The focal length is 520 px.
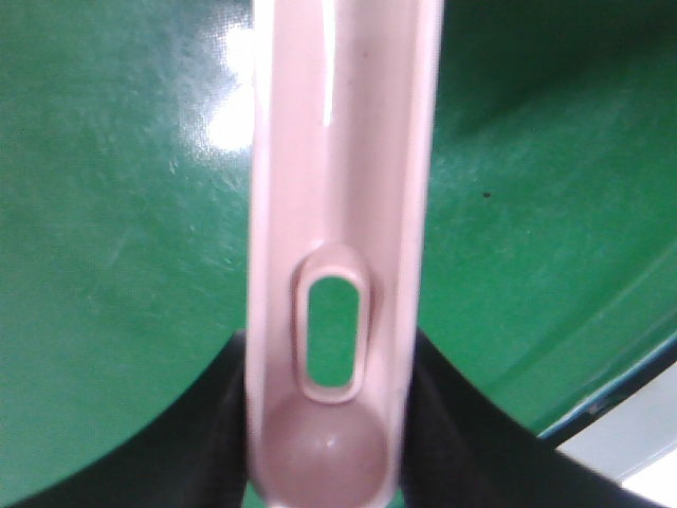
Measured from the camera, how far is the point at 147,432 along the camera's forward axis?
0.257ft

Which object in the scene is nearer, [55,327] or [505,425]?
[505,425]

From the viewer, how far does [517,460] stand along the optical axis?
6.8 cm

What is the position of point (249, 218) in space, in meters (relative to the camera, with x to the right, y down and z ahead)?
(-0.032, -0.007, 0.219)

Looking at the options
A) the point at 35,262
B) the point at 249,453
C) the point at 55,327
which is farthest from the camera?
the point at 55,327

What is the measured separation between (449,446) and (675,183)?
15.6cm

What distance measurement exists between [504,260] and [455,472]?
0.155 metres

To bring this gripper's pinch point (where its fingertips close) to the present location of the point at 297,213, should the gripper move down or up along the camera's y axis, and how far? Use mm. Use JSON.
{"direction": "up", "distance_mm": 34}

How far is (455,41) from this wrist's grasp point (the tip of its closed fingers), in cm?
11.1

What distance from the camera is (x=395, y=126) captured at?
103mm

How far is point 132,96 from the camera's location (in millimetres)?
196

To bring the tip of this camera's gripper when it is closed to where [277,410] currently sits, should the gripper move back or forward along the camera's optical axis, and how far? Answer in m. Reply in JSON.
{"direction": "back", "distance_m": 0.039}

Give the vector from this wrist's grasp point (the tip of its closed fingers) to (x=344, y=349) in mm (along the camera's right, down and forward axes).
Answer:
(8, 19, 104)

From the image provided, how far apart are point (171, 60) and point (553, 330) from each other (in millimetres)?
188

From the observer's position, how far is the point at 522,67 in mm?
169

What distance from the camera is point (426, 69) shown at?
0.096 meters

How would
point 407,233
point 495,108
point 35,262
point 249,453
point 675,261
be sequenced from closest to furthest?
point 249,453 → point 407,233 → point 495,108 → point 675,261 → point 35,262

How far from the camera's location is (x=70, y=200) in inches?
8.87

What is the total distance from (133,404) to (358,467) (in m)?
0.232

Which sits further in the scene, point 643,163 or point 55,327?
point 55,327

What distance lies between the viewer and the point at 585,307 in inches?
8.53

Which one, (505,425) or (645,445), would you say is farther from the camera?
(645,445)

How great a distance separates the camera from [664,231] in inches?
7.56

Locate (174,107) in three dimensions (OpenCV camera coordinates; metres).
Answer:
(-0.057, -0.047, 0.196)

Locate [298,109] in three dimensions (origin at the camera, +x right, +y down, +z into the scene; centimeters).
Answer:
(-0.5, -2.5, 10.6)

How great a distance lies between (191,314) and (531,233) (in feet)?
0.515

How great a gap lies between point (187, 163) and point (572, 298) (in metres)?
0.165
